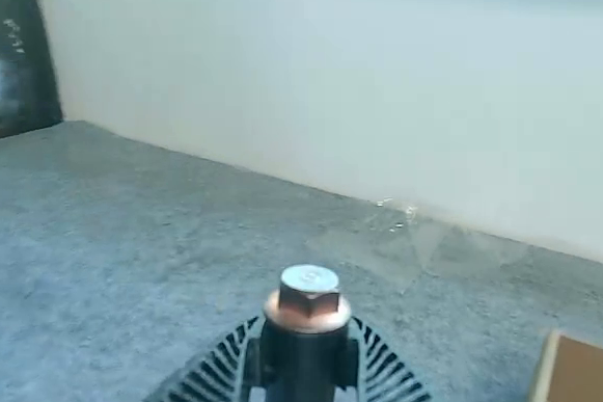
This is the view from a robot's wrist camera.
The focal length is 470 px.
width (the bolt at (309, 292)) = 14 millimeters
nearer the camera, the bolt at (309, 292) or the brown cardboard box = The bolt
measured distance the bolt at (309, 292) to the brown cardboard box at (588, 385) = 231 millimeters
